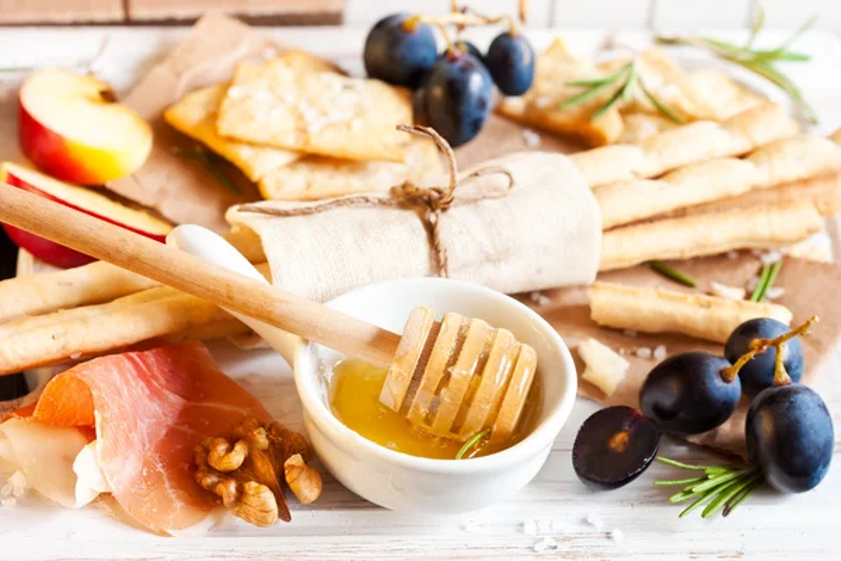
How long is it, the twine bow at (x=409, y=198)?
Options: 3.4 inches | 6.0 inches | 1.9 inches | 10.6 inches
3.4 inches

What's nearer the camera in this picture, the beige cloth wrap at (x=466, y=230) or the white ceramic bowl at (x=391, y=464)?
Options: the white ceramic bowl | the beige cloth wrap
the white ceramic bowl

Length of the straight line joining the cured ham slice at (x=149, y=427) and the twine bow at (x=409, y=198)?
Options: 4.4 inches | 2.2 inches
4.4 inches

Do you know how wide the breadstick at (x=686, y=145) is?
0.5 inches

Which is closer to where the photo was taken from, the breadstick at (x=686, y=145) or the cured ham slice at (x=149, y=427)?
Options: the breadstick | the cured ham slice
the cured ham slice

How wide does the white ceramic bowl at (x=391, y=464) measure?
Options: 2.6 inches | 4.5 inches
2.6 inches

